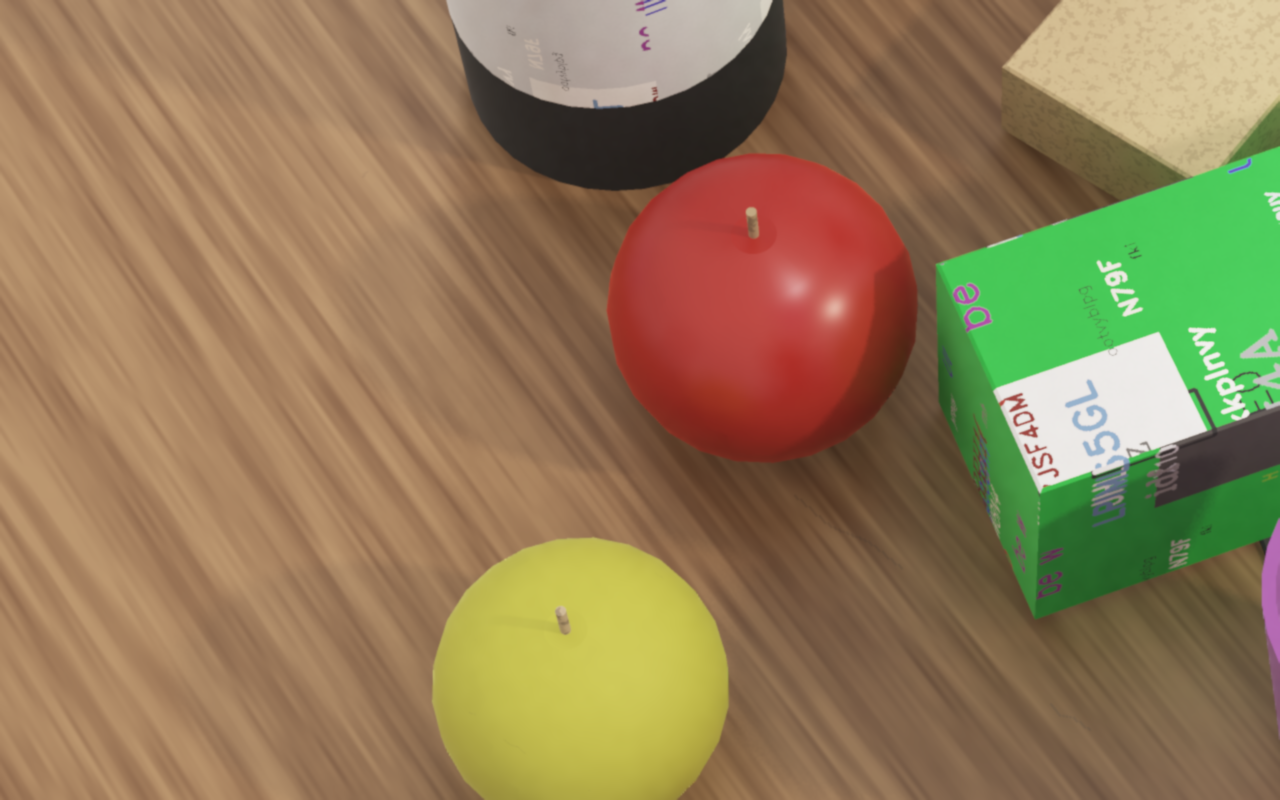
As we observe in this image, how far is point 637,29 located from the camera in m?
0.79

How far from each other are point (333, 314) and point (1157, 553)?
0.740ft

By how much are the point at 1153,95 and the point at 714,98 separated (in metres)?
0.11

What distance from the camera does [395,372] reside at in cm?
83.7

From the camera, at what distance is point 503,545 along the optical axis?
0.81 meters

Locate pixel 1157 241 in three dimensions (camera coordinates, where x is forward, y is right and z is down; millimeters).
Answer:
(753, 121, -37)

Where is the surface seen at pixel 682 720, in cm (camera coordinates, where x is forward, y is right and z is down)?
(73.1, 1.0, 7.3)

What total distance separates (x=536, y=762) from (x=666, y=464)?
11.7cm

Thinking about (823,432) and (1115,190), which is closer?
(823,432)

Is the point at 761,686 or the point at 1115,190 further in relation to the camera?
the point at 1115,190

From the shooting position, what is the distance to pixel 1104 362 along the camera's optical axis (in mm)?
739

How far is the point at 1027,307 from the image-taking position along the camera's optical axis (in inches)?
29.43

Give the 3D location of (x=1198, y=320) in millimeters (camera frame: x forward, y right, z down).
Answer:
(742, 129, -18)

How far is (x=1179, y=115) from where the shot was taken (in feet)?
2.68

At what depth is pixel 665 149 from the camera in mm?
843

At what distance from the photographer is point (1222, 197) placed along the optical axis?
0.76m

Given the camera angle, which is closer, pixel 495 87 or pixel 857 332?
pixel 857 332

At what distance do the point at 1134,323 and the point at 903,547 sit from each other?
0.09 meters

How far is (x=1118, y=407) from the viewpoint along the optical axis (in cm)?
73.3

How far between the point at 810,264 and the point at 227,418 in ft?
0.55
